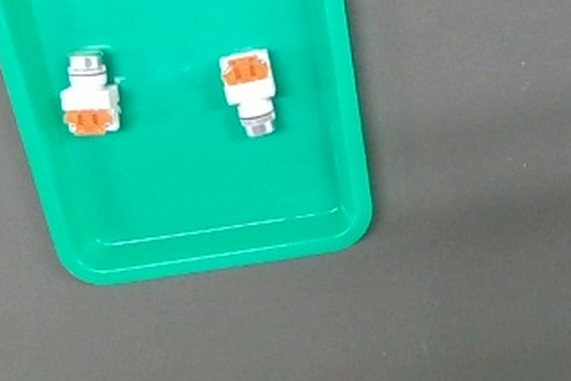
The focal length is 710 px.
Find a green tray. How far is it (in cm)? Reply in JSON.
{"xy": [178, 238], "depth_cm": 60.4}
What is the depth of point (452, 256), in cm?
62.1
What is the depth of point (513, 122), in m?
0.584
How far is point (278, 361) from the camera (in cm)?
65.1
